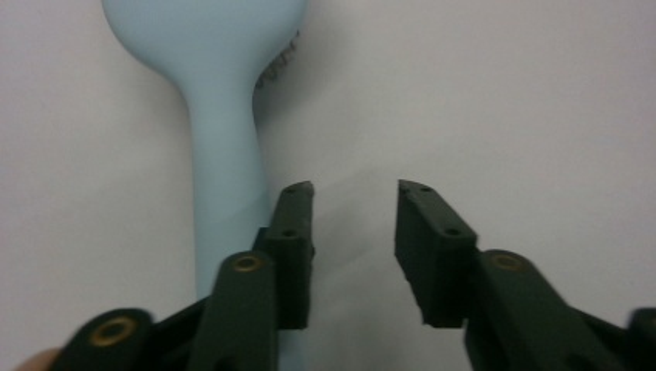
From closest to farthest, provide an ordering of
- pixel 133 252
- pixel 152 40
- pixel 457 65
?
pixel 152 40 → pixel 133 252 → pixel 457 65

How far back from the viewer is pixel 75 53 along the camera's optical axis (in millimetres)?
152

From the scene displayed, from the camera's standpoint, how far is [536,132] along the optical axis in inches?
5.50

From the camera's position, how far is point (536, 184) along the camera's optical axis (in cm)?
13.4

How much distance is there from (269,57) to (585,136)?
13.2 cm

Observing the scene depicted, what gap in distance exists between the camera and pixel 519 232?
129 mm

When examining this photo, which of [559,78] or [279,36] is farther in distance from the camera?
[559,78]

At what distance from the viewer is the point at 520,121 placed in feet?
0.463

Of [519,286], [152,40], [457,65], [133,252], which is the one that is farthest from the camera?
[457,65]

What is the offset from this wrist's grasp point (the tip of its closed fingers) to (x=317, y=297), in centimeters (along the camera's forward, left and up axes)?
(1.0, 1.3, -3.4)

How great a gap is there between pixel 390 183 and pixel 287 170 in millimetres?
42

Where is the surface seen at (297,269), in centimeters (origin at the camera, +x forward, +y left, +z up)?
(7.2, 0.6, -1.8)

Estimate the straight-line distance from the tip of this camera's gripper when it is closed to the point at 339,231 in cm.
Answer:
2.0

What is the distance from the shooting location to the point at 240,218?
83 millimetres

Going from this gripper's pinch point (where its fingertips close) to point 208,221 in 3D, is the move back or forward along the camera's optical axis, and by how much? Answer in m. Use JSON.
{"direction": "back", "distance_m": 0.030}

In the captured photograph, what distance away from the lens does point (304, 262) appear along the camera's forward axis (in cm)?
7.2

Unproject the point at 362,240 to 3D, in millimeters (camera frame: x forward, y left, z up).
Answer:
(129, -13, -21)

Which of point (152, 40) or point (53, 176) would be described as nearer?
point (152, 40)

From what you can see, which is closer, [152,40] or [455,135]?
[152,40]

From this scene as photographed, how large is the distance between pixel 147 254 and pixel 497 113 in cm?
15.3

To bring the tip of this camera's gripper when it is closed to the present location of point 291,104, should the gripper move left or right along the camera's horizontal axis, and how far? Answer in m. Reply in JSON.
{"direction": "left", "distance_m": 0.025}

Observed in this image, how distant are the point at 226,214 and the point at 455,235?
0.177ft

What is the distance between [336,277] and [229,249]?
54 mm

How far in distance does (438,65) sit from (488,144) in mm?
41

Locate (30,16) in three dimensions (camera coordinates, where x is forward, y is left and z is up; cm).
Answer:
(15.8, 14.1, 8.0)

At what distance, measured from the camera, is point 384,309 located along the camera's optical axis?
0.122m

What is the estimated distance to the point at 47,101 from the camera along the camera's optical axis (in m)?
0.146
